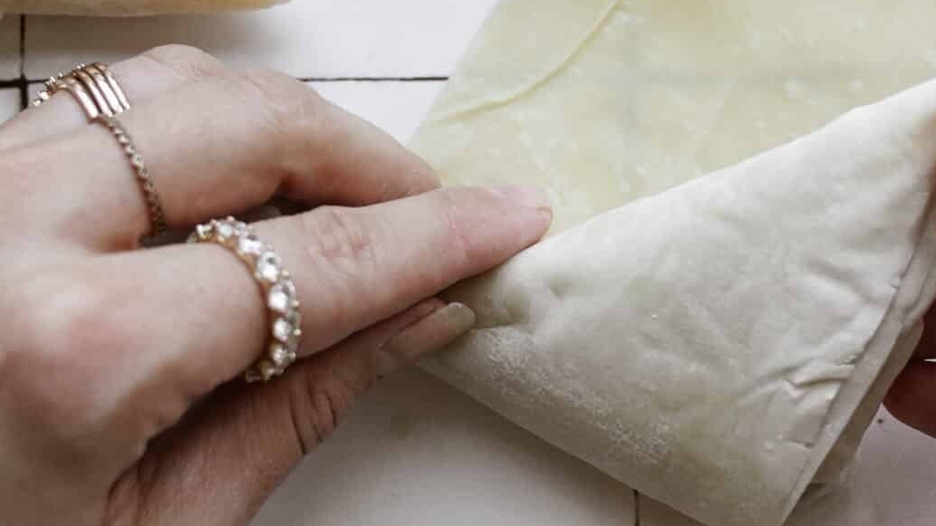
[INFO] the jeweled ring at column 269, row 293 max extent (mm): 23
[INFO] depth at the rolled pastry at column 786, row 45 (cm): 35
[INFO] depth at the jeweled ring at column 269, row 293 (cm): 31
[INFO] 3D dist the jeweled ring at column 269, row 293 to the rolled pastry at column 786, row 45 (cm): 9
